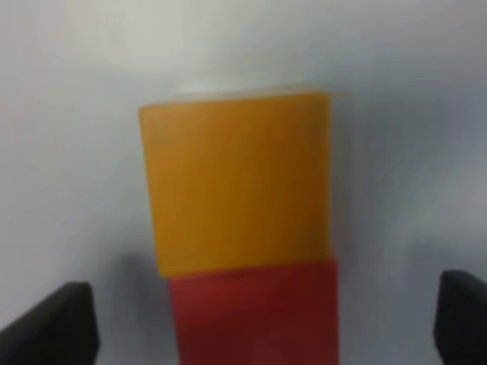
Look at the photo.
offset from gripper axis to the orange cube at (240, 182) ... 4 mm to the left and 33 mm up.
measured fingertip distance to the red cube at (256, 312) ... 5 mm.
